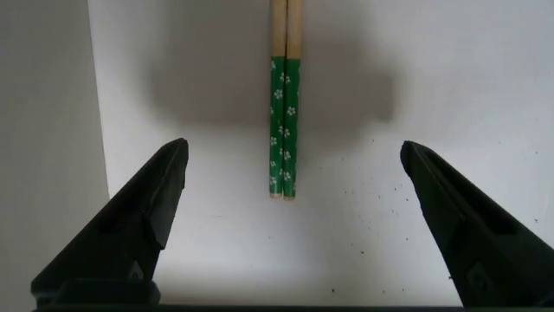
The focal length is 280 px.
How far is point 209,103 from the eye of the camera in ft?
0.514

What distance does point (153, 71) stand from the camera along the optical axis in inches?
6.01

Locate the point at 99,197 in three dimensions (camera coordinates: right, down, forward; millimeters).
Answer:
(-104, 25, 166)

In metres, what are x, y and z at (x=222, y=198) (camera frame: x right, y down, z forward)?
(-0.032, 0.027, 0.172)

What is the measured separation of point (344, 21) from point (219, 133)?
88 mm

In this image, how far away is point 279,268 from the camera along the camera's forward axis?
0.603 ft

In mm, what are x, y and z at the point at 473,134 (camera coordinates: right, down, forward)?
(109, -11, 155)

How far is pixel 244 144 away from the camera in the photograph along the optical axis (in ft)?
0.532

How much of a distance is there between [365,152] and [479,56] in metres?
0.074

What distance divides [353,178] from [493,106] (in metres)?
0.083

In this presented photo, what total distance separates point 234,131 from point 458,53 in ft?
0.407

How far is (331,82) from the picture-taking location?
0.496 feet

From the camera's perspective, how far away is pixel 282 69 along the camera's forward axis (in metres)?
0.147

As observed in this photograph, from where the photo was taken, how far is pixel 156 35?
0.483ft

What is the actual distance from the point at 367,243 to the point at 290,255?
1.92 inches

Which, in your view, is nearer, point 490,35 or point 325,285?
point 490,35

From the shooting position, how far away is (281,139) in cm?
15.7

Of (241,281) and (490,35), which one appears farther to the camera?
(241,281)

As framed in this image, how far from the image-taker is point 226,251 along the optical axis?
182mm
